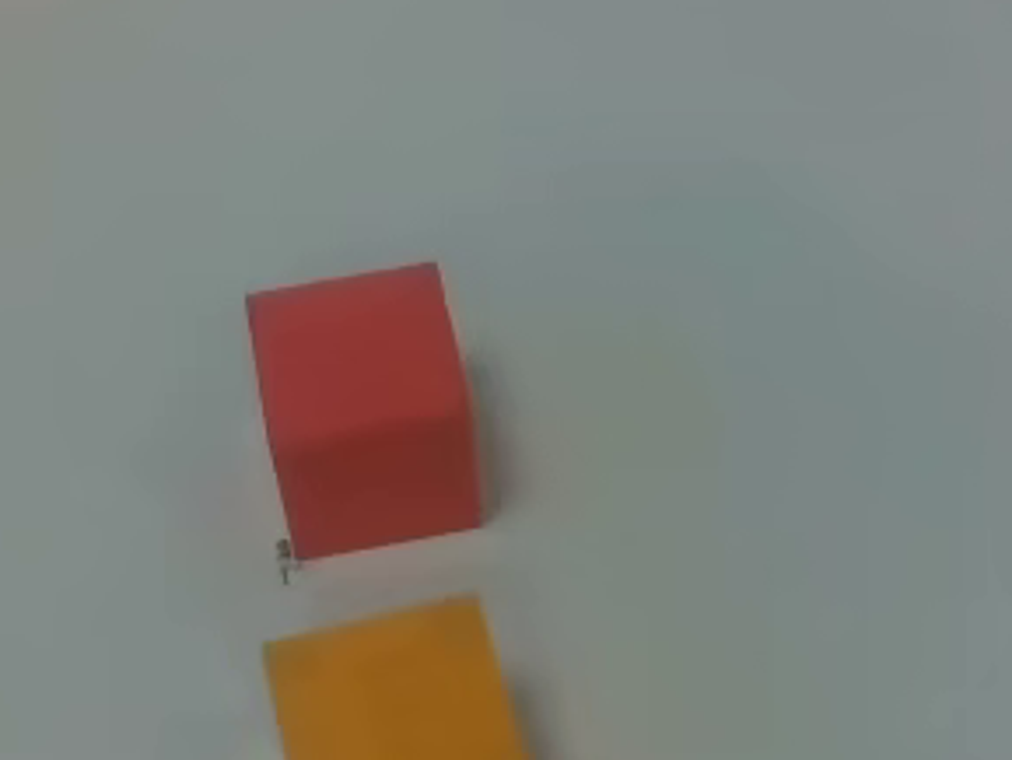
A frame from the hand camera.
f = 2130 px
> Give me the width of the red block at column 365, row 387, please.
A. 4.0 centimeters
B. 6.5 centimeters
A
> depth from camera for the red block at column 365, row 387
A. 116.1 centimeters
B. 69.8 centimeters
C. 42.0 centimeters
C
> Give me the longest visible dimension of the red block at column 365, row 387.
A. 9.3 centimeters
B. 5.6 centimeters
B
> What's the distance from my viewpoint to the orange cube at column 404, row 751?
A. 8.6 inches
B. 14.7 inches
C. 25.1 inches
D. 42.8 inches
B
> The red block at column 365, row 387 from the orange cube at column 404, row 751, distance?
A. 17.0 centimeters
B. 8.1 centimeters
B
